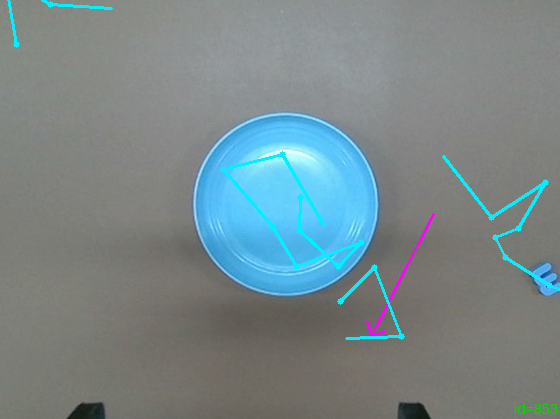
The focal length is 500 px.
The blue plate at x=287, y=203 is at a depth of 549 millimetres.
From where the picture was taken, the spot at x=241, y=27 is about 529 millimetres away.
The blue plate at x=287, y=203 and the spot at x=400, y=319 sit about 191 millimetres from each other.
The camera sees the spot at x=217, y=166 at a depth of 536 millimetres.
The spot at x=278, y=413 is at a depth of 591 millimetres.
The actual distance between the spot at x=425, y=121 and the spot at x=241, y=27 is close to 221 millimetres.
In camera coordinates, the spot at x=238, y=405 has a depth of 591 millimetres.
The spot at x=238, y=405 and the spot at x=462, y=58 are 471 millimetres apart.
